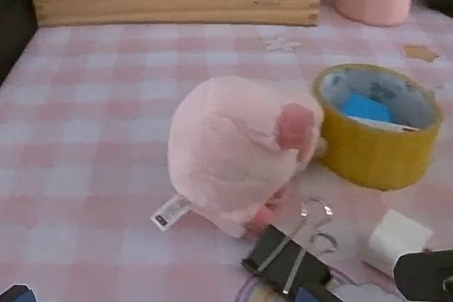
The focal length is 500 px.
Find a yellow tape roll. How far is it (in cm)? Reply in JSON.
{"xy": [377, 125], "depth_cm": 29.4}
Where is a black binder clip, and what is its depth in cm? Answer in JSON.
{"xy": [286, 258], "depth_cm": 24.4}
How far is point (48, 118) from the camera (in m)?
0.371
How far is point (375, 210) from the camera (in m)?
0.285
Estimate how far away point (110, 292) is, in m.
0.252
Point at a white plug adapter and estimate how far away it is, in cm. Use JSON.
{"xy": [397, 238], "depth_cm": 23.6}
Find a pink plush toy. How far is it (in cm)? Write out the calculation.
Pixel: (236, 149)
Edge pixels: (230, 236), (254, 79)
Span in the image = sqrt((254 - 230)^2 + (236 - 79)^2) = 159 px
True span: about 8.4 cm
Depth = focal length * true span / span in the image = 500 * 8.4 / 159 = 26.4 cm
